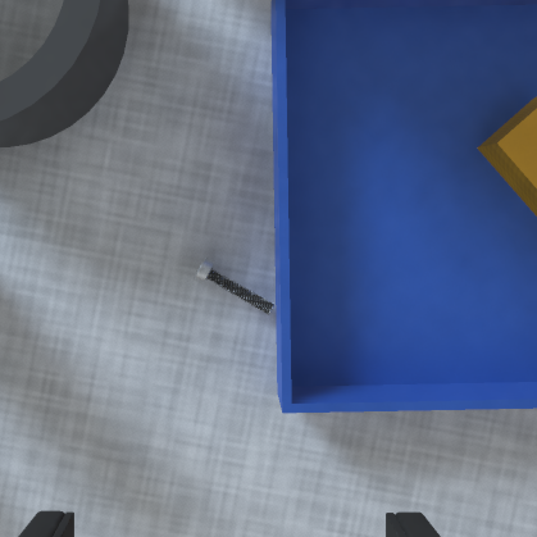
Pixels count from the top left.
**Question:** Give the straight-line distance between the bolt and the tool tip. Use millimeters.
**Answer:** About 107mm

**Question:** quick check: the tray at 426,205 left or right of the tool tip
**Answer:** Right

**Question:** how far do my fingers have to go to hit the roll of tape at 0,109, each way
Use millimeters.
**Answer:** Left 68mm, up 99mm and forward 57mm

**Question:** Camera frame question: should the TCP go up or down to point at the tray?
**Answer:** Up

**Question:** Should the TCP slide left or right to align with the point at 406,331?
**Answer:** Right

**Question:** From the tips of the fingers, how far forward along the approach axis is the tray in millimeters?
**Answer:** About 102mm

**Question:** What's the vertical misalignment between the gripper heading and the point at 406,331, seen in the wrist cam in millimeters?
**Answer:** Up 24mm

